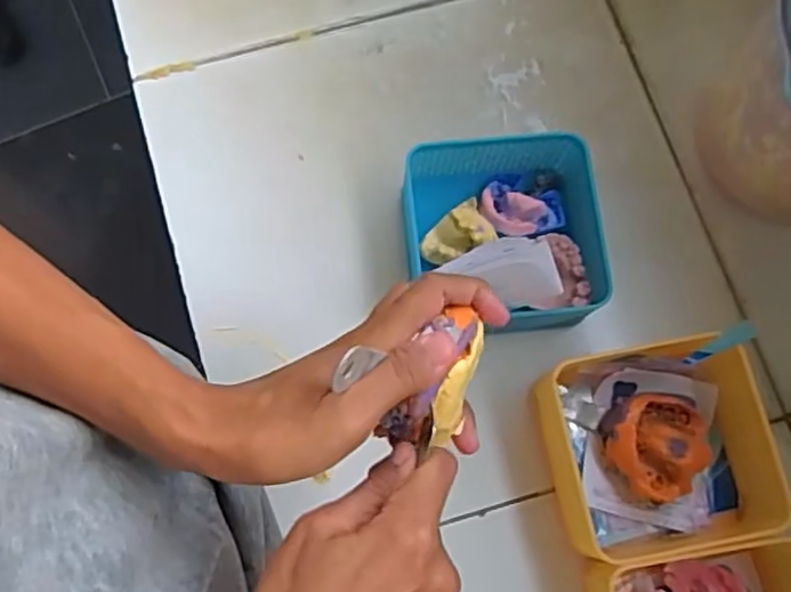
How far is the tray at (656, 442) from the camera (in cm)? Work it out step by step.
Edge pixels: (598, 452), (714, 453)
Real span ≈ 7.9 cm
Apparent span = sqrt((714 - 598)^2 + (453 - 452)^2) = 116 px
Focal length ≈ 750 px
Distance from the camera = focal length * real span / apparent span = 750 * 7.9 / 116 = 51.1 cm
